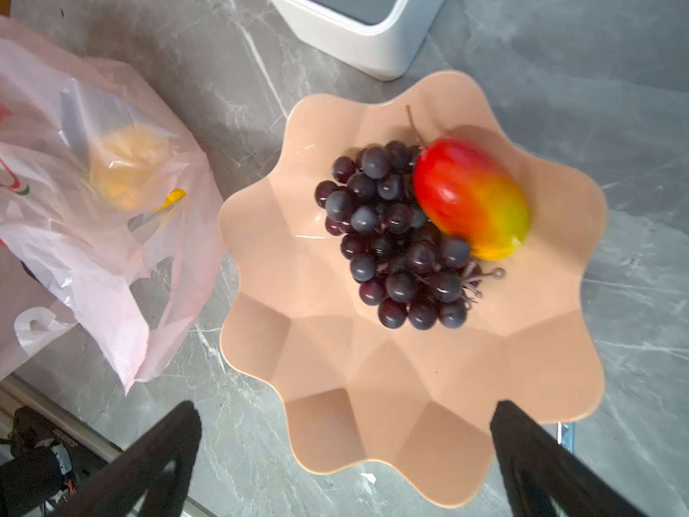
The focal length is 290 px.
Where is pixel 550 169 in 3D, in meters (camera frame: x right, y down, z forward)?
(0.115, -0.046, 0.158)

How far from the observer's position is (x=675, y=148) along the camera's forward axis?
18.5 cm

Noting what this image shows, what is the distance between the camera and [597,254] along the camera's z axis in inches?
7.90

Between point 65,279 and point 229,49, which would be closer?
point 65,279

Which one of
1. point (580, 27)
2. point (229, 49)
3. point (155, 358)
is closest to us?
point (155, 358)

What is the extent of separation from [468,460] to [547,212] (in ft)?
0.49

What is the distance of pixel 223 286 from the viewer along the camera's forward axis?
0.31 metres

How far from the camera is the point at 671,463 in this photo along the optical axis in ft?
0.63

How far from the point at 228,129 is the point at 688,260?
0.38m

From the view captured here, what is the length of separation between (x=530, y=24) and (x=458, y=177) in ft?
0.49

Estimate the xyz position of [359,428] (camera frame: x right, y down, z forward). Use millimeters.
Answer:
(12, 121, 224)

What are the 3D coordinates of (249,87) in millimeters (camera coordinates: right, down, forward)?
(-94, -159, 289)

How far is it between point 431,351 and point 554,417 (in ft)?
0.28

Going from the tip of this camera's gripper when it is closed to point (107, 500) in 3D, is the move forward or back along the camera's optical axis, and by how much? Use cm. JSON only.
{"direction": "back", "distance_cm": 3.3}

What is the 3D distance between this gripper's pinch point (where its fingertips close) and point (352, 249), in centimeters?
11.7

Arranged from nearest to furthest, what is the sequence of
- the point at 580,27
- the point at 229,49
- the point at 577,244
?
1. the point at 577,244
2. the point at 580,27
3. the point at 229,49

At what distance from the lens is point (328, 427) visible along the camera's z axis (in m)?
0.22

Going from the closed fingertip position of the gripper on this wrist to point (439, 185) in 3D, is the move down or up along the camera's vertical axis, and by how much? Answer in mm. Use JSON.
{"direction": "up", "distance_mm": 88}

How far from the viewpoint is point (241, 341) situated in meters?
0.23

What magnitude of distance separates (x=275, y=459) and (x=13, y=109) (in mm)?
377

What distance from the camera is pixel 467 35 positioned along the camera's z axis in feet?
0.73

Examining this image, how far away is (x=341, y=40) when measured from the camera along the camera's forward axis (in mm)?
217

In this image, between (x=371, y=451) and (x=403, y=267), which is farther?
(x=371, y=451)

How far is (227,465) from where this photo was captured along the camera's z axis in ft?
1.04

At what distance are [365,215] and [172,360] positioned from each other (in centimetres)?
29.0

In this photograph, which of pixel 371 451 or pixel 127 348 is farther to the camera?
pixel 371 451

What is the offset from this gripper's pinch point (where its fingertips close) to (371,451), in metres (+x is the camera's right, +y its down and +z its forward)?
(0.017, 0.081, 0.115)
